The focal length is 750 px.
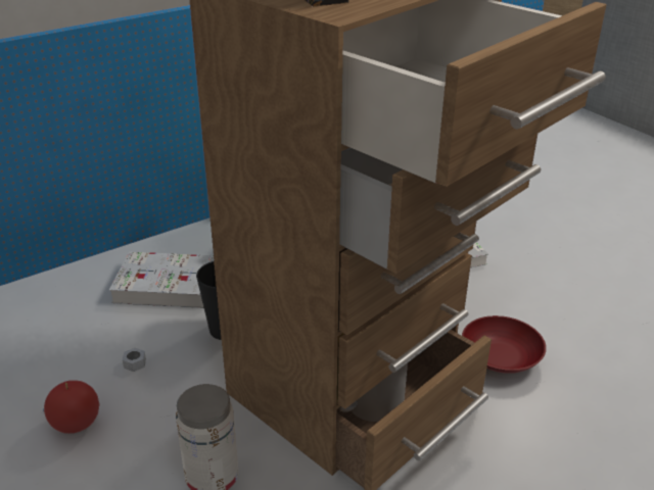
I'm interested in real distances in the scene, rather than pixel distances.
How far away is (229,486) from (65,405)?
0.25 m

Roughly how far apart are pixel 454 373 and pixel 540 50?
1.521 ft

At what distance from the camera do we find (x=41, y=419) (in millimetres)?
1061

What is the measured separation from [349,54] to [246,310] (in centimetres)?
40.6

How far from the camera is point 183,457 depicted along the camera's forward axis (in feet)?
3.05

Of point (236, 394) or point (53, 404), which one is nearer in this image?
point (53, 404)

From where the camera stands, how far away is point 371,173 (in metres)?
0.92

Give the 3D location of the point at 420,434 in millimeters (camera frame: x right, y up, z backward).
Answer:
(123, -249, -989)

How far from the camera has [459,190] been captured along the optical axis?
77.4cm

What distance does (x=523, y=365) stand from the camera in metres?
1.15

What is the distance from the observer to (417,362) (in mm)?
1153

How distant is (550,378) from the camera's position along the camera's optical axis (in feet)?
3.74

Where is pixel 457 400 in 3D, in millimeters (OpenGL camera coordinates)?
(179, -215, -1036)

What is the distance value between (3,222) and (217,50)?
831 millimetres

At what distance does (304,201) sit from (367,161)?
183mm

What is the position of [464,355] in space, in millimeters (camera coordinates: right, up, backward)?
(184, -149, -1009)

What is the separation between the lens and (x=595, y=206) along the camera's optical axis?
1.57 metres

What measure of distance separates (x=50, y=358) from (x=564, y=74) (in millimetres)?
864

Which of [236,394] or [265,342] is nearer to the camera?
[265,342]

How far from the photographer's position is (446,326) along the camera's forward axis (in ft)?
3.13
